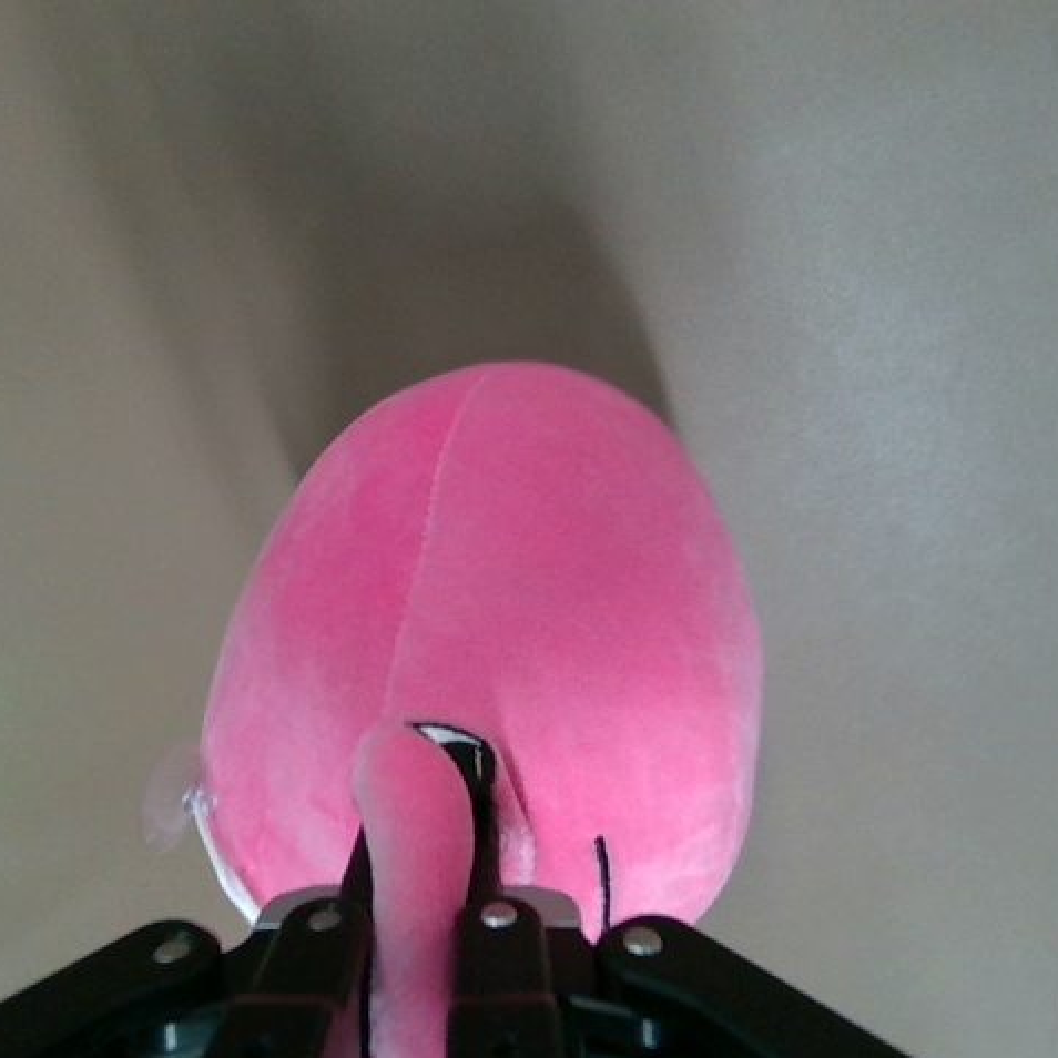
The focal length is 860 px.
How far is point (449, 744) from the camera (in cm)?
15.7
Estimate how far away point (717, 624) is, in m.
0.203
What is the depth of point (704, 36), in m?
0.303
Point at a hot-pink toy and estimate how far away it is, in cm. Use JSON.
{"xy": [500, 566], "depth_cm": 18.8}
